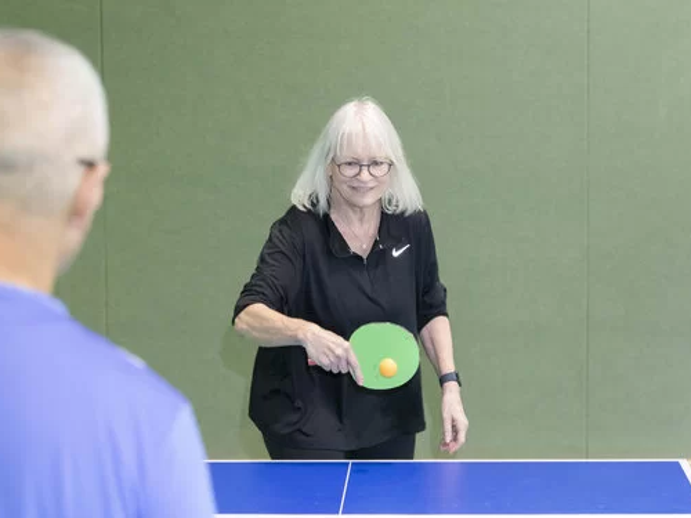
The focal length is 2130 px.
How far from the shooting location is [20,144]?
5.38ft

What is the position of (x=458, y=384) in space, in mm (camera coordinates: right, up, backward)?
(317, -354, -5985)

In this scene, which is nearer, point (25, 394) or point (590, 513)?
point (25, 394)

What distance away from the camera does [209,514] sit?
1745 mm

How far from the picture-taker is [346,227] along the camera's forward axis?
19.6 ft

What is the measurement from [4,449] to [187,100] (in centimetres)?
761

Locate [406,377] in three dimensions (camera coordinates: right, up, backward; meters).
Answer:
(0.16, -0.32, -5.68)

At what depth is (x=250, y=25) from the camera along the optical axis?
9.08 meters

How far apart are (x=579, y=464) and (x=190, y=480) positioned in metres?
3.84

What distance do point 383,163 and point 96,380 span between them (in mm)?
4179

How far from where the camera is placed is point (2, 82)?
5.46ft

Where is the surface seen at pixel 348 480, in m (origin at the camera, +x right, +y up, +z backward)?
(0.01, -0.55, -5.26)

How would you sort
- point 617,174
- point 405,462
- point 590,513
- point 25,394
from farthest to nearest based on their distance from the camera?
point 617,174
point 405,462
point 590,513
point 25,394

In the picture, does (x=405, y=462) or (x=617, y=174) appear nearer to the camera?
(x=405, y=462)

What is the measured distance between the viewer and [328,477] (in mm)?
5298

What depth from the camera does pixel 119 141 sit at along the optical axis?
924cm

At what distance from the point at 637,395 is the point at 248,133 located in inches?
79.2

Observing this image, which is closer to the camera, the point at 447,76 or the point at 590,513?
the point at 590,513

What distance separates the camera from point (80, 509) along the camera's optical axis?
5.39 feet

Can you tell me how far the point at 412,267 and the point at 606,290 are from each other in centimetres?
315

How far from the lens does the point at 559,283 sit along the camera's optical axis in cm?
904

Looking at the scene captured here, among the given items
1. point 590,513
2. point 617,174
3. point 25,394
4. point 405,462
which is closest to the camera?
point 25,394

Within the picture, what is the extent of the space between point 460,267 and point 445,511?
14.4 ft
